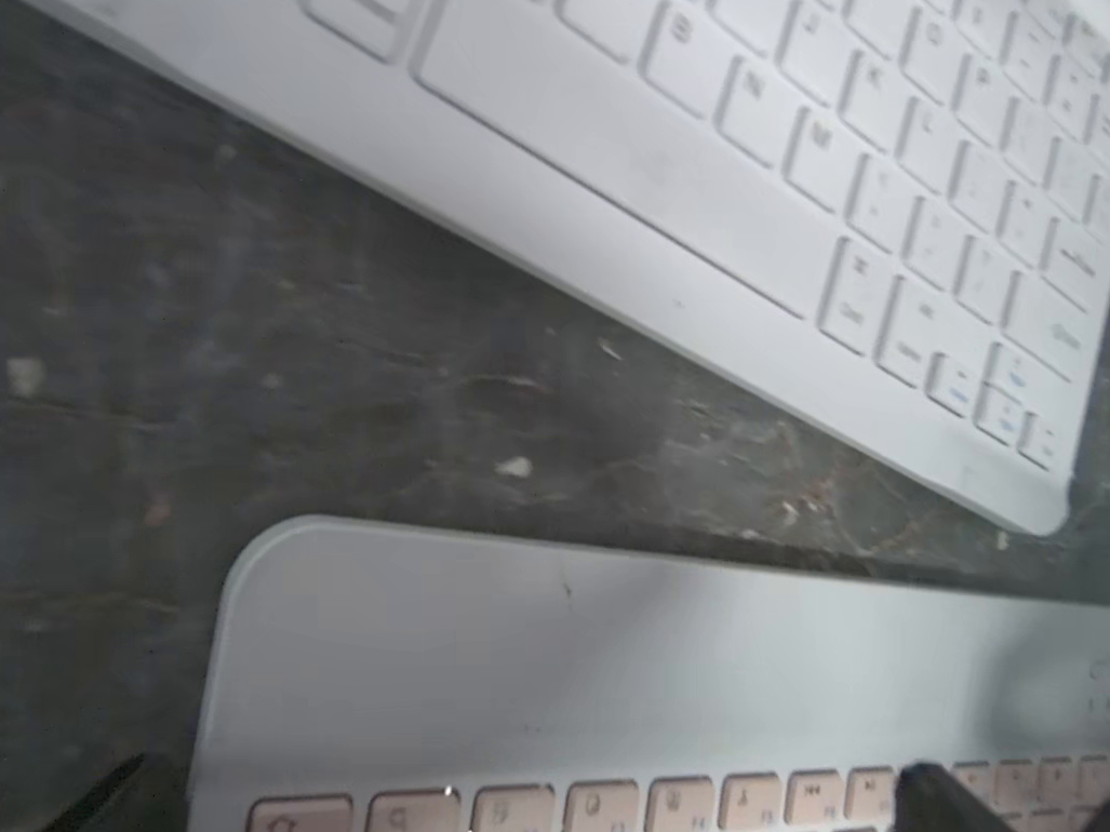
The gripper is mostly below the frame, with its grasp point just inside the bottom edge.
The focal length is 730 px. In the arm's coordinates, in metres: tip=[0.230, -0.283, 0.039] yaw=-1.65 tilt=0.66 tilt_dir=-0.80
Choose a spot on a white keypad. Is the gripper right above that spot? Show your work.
White keypad: at (610, 47)
Where the gripper would land: (469, 733)
Error right in the picture ~ 0.025 m
Error up in the picture ~ 0.106 m
Picture right, in the arm's axes = (cos(yaw), sin(yaw)) = (cos(-1.65), sin(-1.65)) = (-0.079, -0.997)
Picture up, in the arm's axes = (-sin(yaw), cos(yaw)) = (0.997, -0.079)
Move = error right * picture right + error up * picture up = 0.025 * (-0.079, -0.997) + 0.106 * (0.997, -0.079) = (0.104, -0.033) m
Goal = tip + move = (0.230, -0.283) + (0.104, -0.033) = (0.334, -0.316) m
Length of the move = sqrt(0.104**2 + (-0.033)**2) = 0.109 m
Lined up (within 0.02 m)? 0.109 >= 0.02, so no
